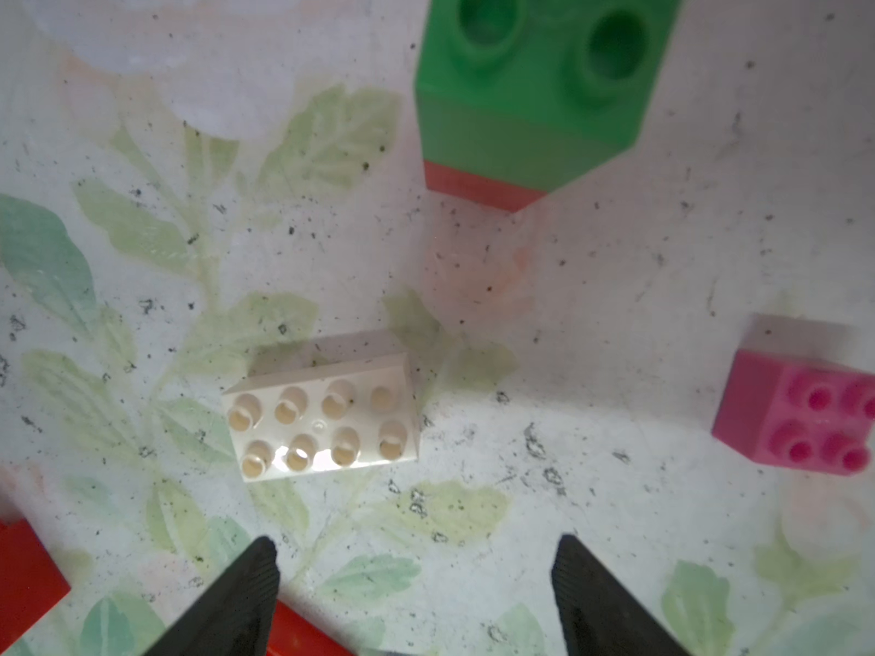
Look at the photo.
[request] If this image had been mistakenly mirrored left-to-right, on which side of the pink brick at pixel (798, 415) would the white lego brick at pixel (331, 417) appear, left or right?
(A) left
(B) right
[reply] B
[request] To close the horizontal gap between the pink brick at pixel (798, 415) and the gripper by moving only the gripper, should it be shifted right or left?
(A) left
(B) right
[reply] B
